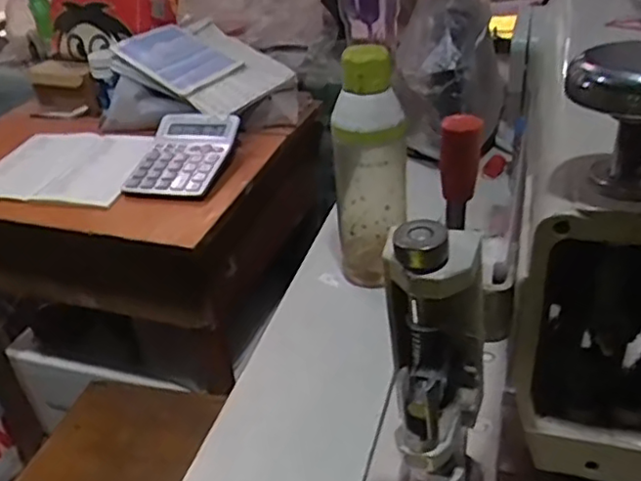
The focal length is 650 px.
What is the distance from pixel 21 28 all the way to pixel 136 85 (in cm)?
54.5

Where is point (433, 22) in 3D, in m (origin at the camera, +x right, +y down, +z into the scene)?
(0.155, -0.298, 0.890)

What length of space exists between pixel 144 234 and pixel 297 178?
505 mm

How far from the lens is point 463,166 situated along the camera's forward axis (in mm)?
301

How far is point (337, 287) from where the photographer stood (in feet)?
2.388

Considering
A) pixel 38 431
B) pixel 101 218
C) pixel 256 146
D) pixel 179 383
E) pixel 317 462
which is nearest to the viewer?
pixel 317 462

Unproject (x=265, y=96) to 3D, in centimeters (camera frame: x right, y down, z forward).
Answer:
(-9.0, -23.5, 105.7)

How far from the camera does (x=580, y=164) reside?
0.275 m

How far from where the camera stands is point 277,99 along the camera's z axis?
1.064 m

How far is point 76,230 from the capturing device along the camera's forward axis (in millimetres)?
876

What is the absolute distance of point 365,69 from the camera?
1.997ft

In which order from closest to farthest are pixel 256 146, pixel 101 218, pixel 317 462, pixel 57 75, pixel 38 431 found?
pixel 317 462, pixel 101 218, pixel 256 146, pixel 57 75, pixel 38 431

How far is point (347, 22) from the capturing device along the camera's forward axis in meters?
1.224

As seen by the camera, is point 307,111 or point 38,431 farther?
point 38,431

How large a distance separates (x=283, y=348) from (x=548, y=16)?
0.391 metres

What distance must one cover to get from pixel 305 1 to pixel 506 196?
59.1 cm

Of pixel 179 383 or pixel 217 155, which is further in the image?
pixel 179 383

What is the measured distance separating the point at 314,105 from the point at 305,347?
654 mm

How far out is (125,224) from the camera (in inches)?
34.16

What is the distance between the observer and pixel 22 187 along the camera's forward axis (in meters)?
1.010

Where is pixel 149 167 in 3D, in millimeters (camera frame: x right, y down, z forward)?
(-252, -108, 960)

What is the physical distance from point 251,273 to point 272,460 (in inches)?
36.95

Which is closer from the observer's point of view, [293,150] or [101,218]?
[101,218]
